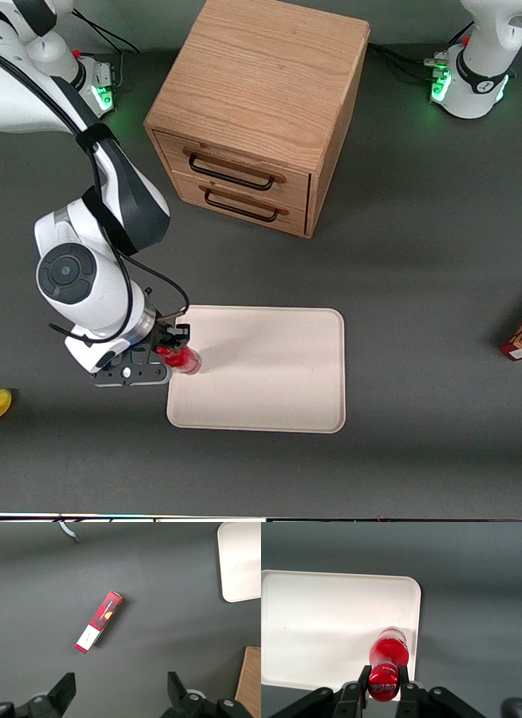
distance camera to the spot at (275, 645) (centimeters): 36.7
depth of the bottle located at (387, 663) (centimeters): 13.8
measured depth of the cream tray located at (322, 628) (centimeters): 35.5
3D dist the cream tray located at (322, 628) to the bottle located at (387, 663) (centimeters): 26.8
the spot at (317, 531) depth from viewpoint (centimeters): 34.4
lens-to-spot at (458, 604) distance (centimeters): 33.0
